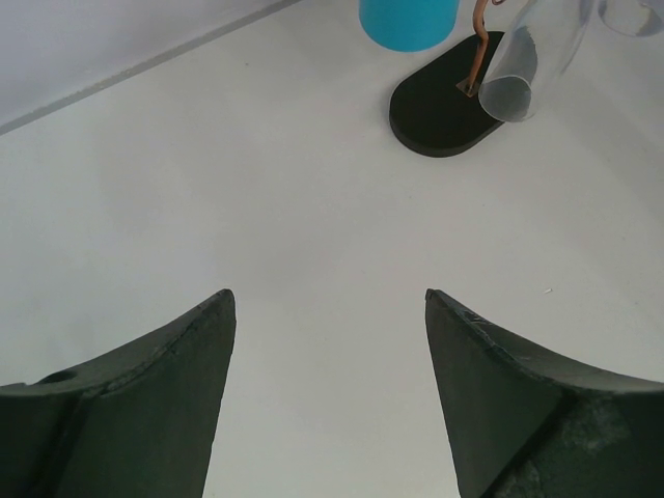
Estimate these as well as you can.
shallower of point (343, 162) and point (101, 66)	point (343, 162)
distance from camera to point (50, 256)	46.6 cm
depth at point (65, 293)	44.8 cm
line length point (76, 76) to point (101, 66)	3.6 cm
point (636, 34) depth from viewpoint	33.8 cm
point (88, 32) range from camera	52.1 cm
